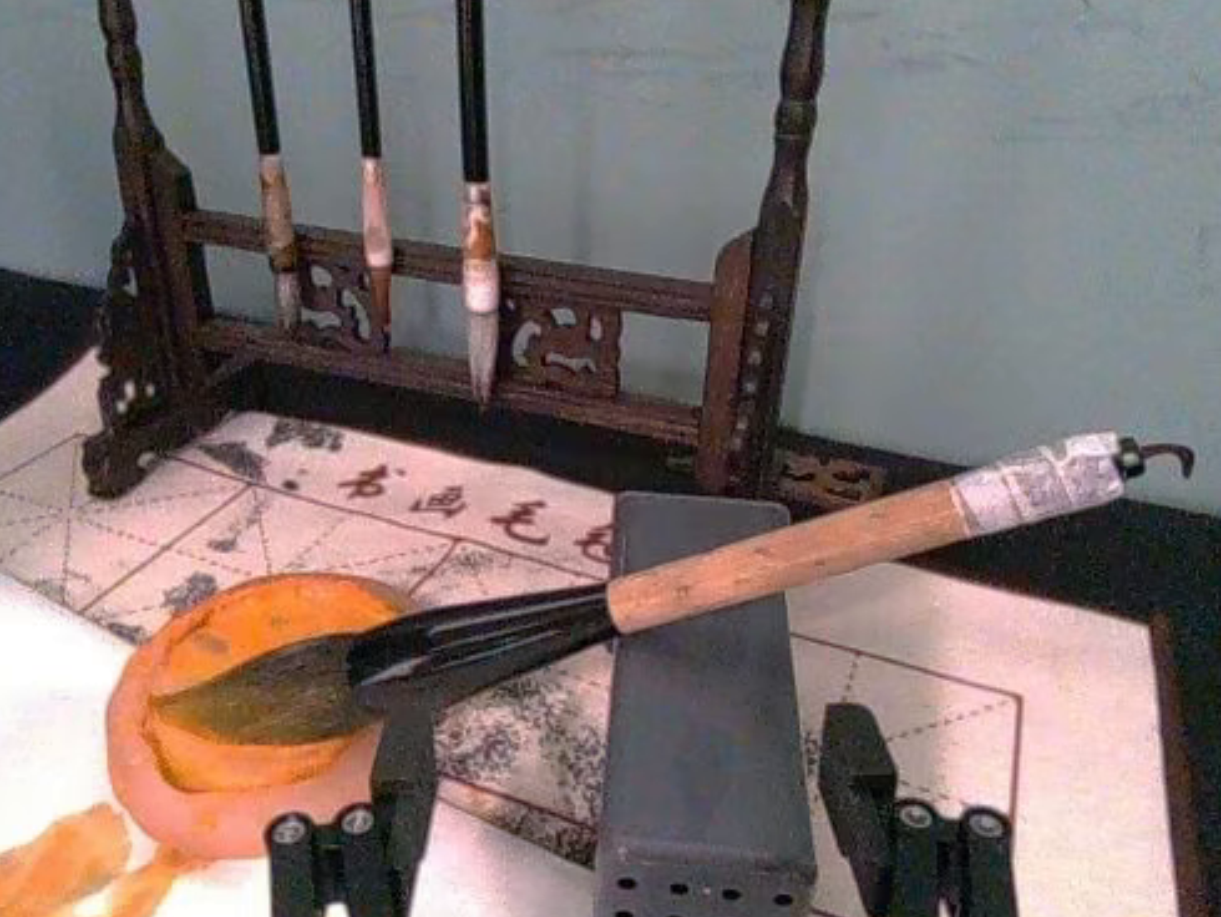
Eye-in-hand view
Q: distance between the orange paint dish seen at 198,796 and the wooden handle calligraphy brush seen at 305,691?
The distance is about 3.7 centimetres.
